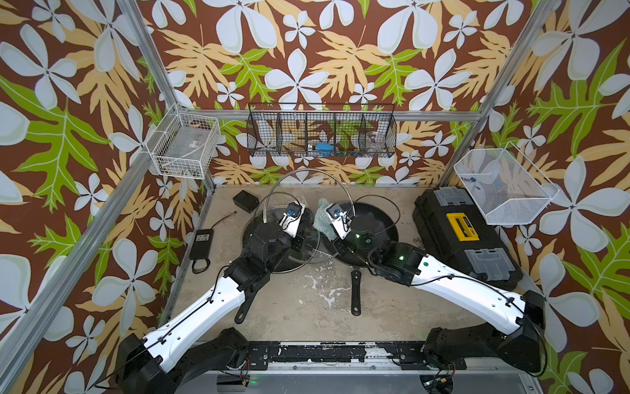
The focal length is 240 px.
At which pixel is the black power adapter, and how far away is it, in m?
(202, 245), 1.001 m
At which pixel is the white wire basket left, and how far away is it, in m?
(184, 145), 0.871 m
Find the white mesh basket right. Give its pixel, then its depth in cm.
(508, 188), 83.2 cm
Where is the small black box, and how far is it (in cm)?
(251, 202), 111.6 cm
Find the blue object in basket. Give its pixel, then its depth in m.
(325, 148), 0.952 m
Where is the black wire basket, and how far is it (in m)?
(337, 131), 0.996 m
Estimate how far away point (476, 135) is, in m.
1.01
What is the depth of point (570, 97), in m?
0.63
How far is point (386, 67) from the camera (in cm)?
83.0
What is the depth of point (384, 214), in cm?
101.1
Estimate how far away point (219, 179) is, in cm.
124.4
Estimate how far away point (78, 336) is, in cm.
55.1
